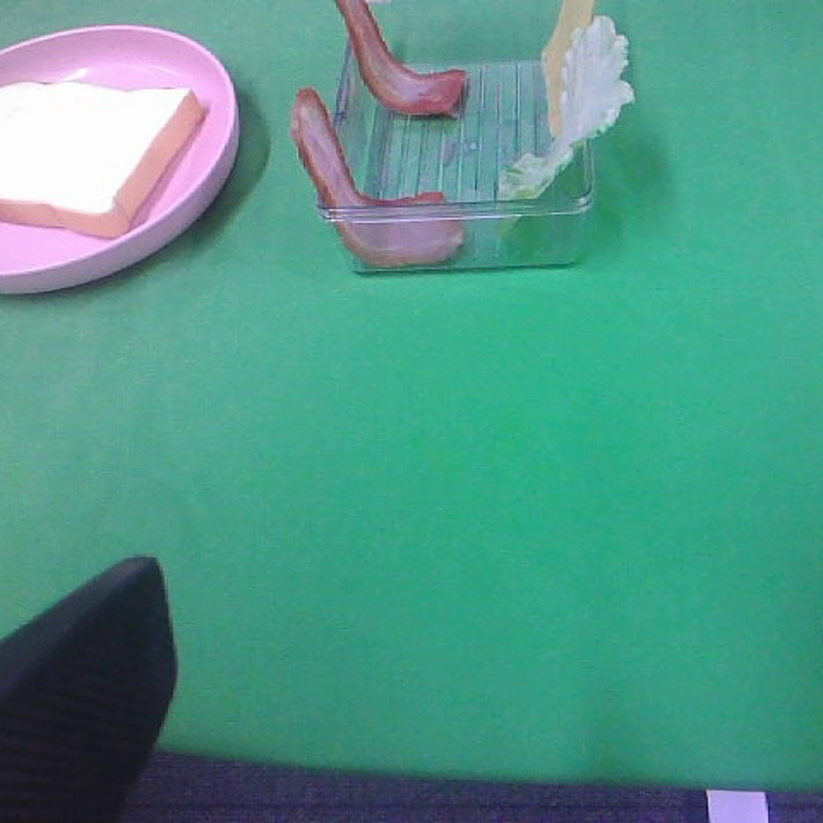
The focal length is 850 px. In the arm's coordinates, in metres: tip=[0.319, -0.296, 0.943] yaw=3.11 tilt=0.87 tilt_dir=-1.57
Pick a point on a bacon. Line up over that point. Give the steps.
Bacon: at (410, 93)
Where the gripper would land: (493, 757)
Error right in the image: about -0.048 m
Error up in the image: about 0.365 m
Image right, in the arm's axes = (cos(yaw), sin(yaw)) = (cos(3.11), sin(3.11)) = (-1.000, 0.032)
Image up, in the arm's axes = (-sin(yaw), cos(yaw)) = (-0.032, -1.000)
Move = error right * image right + error up * image up = -0.048 * (-1.000, 0.032) + 0.365 * (-0.032, -1.000) = (0.036, -0.367) m
Goal = tip + move = (0.319, -0.296) + (0.036, -0.367) = (0.355, -0.663) m
Distance to move = sqrt(0.036^2 + (-0.367)^2) = 0.369 m
Lined up before the move (within 0.02 m)? 0.369 >= 0.02, so no
